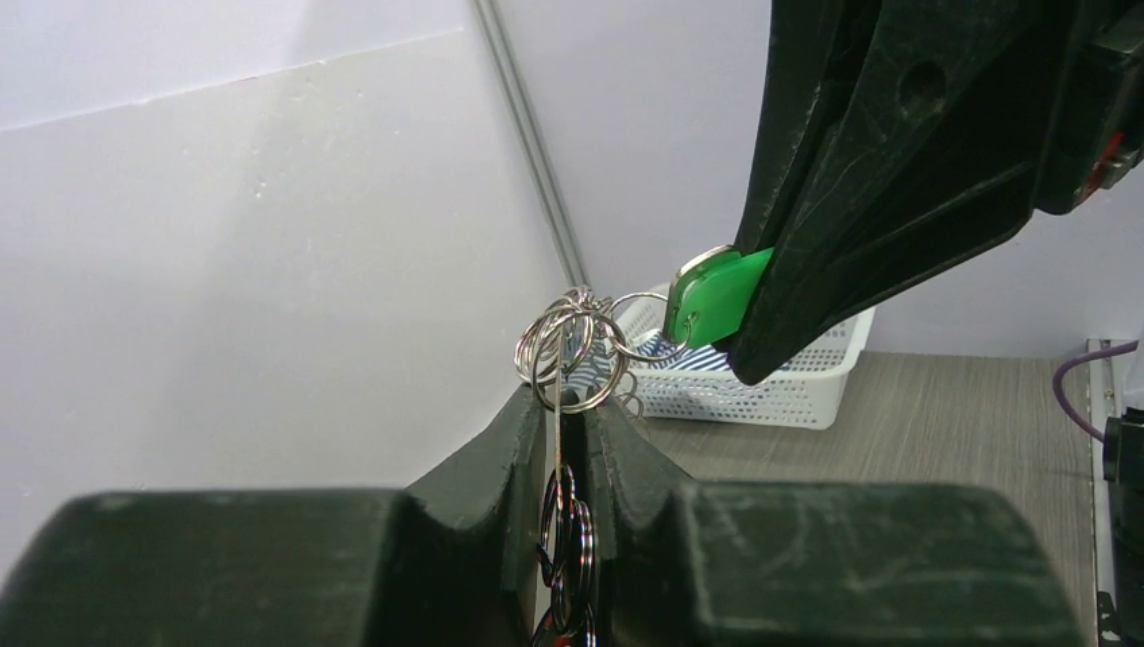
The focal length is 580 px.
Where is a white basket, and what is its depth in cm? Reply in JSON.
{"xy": [796, 398], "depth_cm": 66.3}
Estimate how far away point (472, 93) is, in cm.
89.8
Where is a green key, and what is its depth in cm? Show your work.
Position in the image: (717, 279)
Opposite edges: (688, 345), (731, 246)
Apparent span = sqrt((731 - 688)^2 + (345 - 246)^2) = 108 px
Physical span ≈ 2.4 cm
Depth = focal length * physical span / apparent span = 580 * 2.4 / 108 = 12.9 cm
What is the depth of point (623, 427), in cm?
10.9
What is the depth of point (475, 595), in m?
0.05
